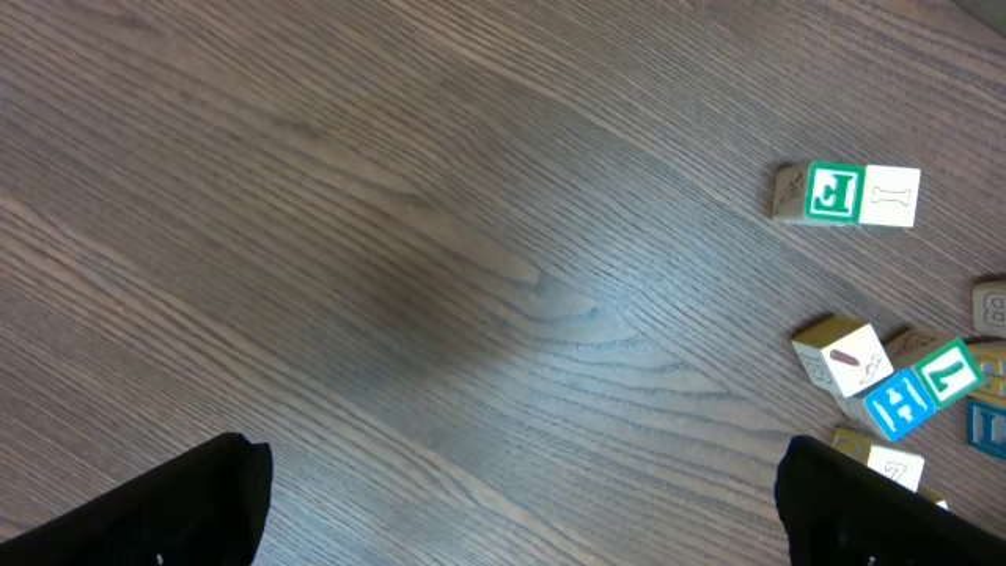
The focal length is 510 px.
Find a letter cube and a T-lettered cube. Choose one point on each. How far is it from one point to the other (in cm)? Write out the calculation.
Letter cube: at (829, 194), depth: about 26.3 cm
T-lettered cube: at (840, 348), depth: about 27.0 cm
Offset in the image plane: about 8.2 cm
Depth offset = 27.0 - 26.3 = 0.7 cm
Distance = sqrt(offset in the image plane^2 + depth offset^2) = sqrt(8.2^2 + 0.7^2) = 8.2 cm
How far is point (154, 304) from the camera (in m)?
0.291
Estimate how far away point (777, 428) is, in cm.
30.3
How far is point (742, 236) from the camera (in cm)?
29.6
